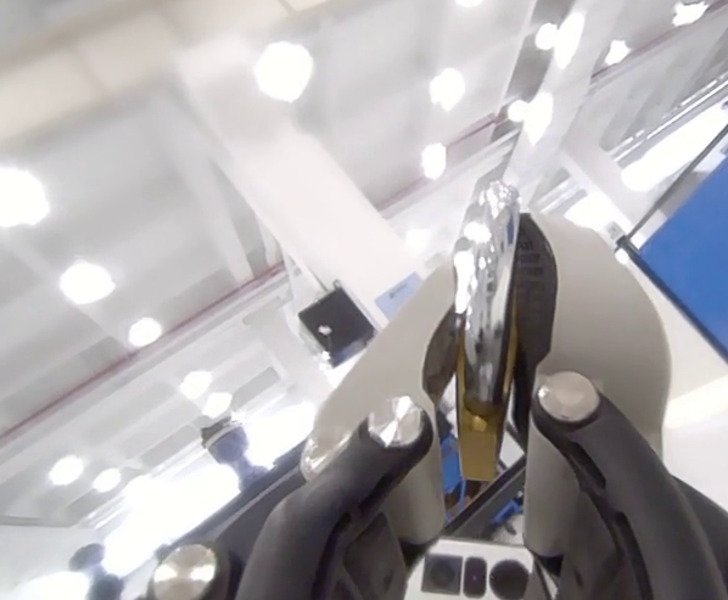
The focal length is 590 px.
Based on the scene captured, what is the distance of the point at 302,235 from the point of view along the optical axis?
350.8 centimetres

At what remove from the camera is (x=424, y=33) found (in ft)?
14.541

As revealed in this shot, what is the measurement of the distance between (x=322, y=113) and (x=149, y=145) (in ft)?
3.993

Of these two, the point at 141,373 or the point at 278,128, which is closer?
the point at 278,128

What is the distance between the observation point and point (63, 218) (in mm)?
4315

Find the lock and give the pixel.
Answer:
(477,401)

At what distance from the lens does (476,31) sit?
183.88 inches

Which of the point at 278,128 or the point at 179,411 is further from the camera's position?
the point at 179,411

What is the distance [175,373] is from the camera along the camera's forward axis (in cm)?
626.4

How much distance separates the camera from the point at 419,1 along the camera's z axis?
416.5 centimetres

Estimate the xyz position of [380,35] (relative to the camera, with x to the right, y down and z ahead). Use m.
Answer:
(0.100, -1.918, 4.263)

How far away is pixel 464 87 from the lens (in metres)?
5.142

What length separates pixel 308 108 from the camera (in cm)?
449.7

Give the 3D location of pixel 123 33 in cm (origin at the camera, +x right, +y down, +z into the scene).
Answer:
(-122.8, -136.9, 325.0)

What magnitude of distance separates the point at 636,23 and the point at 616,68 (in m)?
0.487

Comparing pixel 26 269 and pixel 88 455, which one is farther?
pixel 88 455

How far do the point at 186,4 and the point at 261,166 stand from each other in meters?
0.923

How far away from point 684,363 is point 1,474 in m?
5.870
